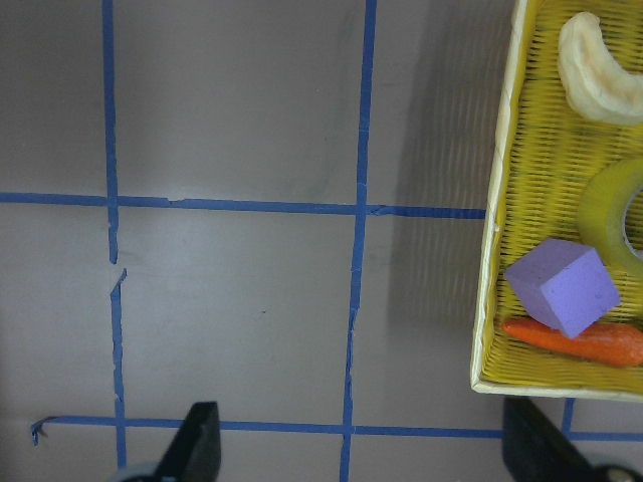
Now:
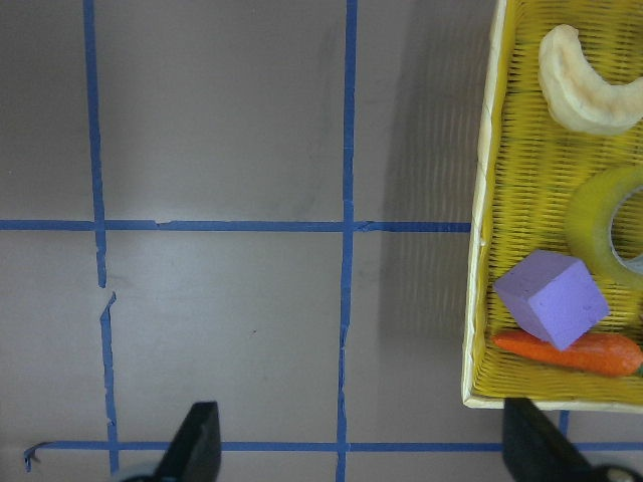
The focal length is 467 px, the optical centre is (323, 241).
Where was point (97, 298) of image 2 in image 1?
[108, 274]
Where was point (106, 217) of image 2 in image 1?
[119, 193]
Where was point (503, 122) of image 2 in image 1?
[520, 108]
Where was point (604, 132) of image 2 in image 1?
[620, 121]
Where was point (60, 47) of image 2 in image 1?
[78, 20]
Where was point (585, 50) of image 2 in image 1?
[605, 39]
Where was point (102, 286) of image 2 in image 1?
[113, 262]
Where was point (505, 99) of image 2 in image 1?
[523, 86]
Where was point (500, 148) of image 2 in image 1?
[516, 135]
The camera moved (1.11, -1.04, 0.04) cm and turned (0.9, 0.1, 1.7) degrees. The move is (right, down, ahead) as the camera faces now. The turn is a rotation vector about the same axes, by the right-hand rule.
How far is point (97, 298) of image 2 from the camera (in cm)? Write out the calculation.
Match in image 1: (108, 274)
Lens distortion: small
With the camera's turn undone = (108, 274) rotated by (-0.9, -0.1, -1.7) degrees = (108, 288)
Disparity in x = 108 - 97 = 11 px
Pixels from centre = 108 - 323 = -215 px
Depth = (focal length * move right - pixels from centre * move ahead) / disparity = (467 * 1.11 - (-215) * 0.04) / 11 = (518.37 - (-8.6)) / 11 = 526.97 / 11 = 47.9 cm
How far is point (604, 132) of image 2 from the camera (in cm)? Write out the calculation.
Match in image 1: (620, 121)
Lens distortion: small
With the camera's turn undone = (620, 121) rotated by (-0.9, -0.1, -1.7) degrees = (614, 120)
Disparity in y = 120 - 132 = -12 px
Pixels from centre = 120 - 241 = -121 px
Depth = (focal length * move down - pixels from centre * move ahead) / disparity = (467 * (-1.04) - (-121) * 0.04) / (-12) = (-485.68 - (-4.84)) / (-12) = -480.84 / (-12) = 40.1 cm
